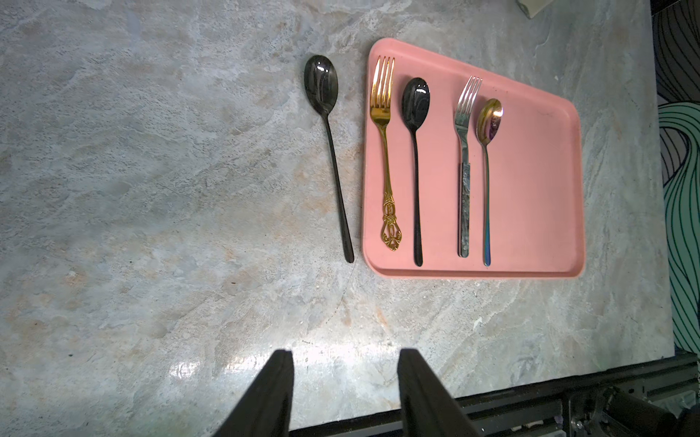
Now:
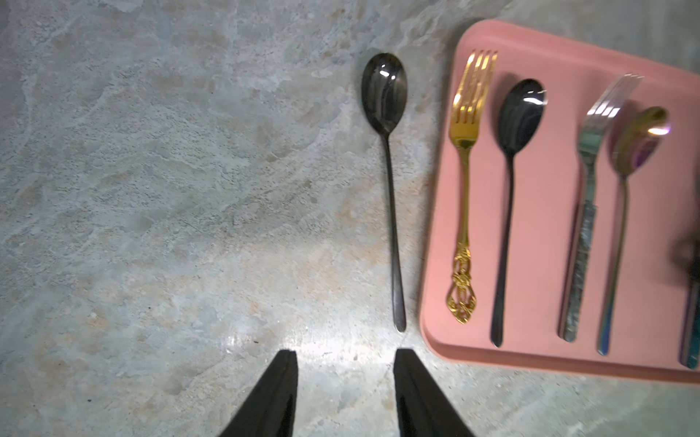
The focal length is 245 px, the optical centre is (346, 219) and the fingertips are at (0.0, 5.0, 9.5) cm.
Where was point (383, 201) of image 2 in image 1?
[328, 164]
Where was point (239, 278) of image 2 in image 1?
[214, 230]
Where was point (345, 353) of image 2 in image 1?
[309, 284]
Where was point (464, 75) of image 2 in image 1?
[375, 74]
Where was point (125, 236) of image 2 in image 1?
[103, 199]
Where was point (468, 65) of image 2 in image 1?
[377, 67]
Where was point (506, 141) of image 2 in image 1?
[409, 121]
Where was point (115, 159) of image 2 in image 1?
[90, 132]
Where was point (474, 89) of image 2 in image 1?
[383, 83]
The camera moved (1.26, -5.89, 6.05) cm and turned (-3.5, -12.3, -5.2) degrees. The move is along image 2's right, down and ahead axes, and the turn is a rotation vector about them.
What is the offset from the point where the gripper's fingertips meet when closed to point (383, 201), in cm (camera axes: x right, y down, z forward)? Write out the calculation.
Match in image 1: (328, 164)
Lens distortion: small, but non-square pixels can throw off triangulation
Depth ≈ 20.8 cm
Right of the camera = (x - centre x) × depth / focal length = (383 - 346) × 20.8 / 245 = 3.1 cm
Down from the camera = (y - centre y) × depth / focal length = (201 - 219) × 20.8 / 245 = -1.5 cm
Offset = (right, down, depth) - fingertips = (3.1, -1.5, 20.8) - (0.0, 5.0, 9.5) = (3.1, -6.5, 11.3) cm
Between the fingers? no
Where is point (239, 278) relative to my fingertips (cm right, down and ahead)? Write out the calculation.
Match in image 1: (214, 230)
Lens distortion: small
With the camera's turn undone = (214, 230) rotated by (3.5, 12.3, 5.2) degrees = (276, 206)
Shift in y = 206 - 278 = -72 px
Pixels from centre = 206 - 219 = -13 px
Depth = (focal length × move down - pixels from centre × move ahead) / shift = (245 × (-5.89) - (-13) × 6.05) / (-72) = (-1443.05 - (-78.65)) / (-72) = -1364.4 / (-72) = 19.0 cm
Right of the camera ≈ -8.3 cm
Down from the camera ≈ 4.2 cm
Offset = (right, down, depth) - fingertips = (-8.3, 4.2, 19.0) - (0.0, 5.0, 9.5) = (-8.3, -0.8, 9.5) cm
Between the fingers? no
